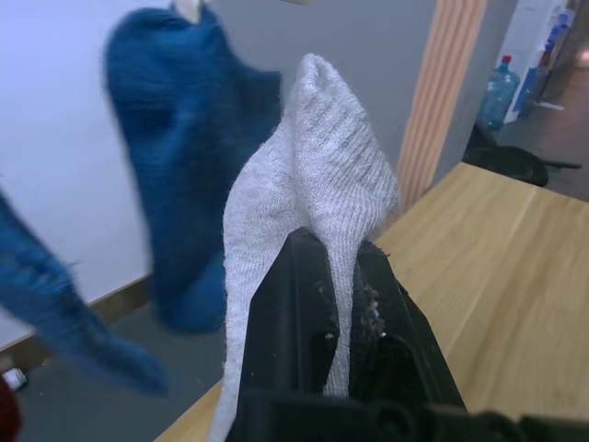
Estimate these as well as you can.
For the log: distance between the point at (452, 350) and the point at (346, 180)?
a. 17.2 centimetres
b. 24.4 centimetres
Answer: b.
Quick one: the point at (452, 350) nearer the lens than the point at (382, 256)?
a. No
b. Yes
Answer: a.
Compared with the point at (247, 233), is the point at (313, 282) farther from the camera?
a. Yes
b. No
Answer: b.
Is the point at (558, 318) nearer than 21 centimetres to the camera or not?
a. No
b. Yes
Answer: a.
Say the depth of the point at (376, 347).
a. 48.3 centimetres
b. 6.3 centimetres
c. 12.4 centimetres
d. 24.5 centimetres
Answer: b.
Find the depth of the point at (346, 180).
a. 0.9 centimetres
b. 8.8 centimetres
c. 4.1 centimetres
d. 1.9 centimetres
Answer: b.
